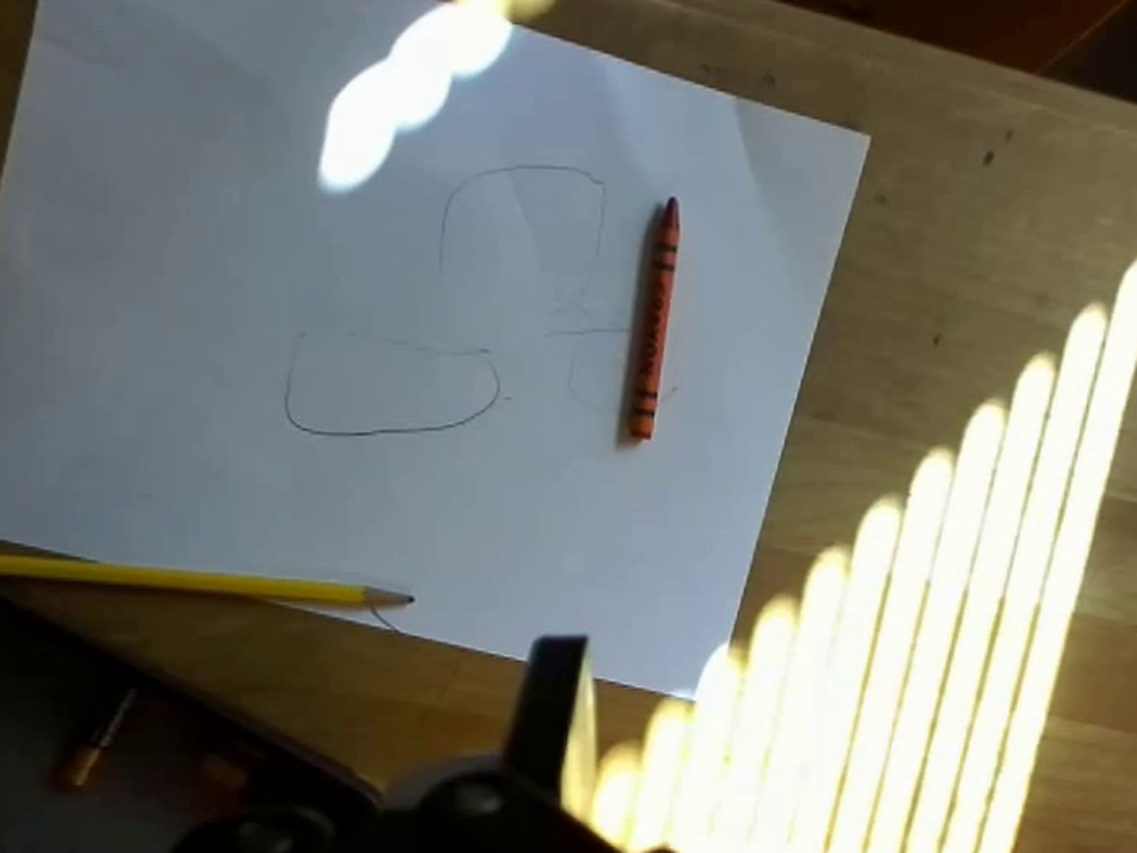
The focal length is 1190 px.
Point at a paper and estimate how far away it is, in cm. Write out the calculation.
Location: (304, 322)
Endpoints: (335, 581), (466, 11)
Apparent size = sqrt((466 - 335)^2 + (581 - 11)^2) = 585 px
Real size ≈ 20.5 cm
Distance from the camera = focal length * real size / apparent size = 1190 * 20.5 / 585 = 41.7 cm
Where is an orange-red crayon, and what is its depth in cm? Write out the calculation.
Location: (665, 233)
Endpoints: (638, 439), (673, 197)
Apparent size = sqrt((673 - 638)^2 + (439 - 197)^2) = 245 px
Real size ≈ 8.7 cm
Distance from the camera = focal length * real size / apparent size = 1190 * 8.7 / 245 = 42.3 cm
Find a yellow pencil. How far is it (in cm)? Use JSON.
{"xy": [2, 566], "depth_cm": 40.4}
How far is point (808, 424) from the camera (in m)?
0.45
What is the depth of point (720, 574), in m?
0.45
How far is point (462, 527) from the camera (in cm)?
43.0
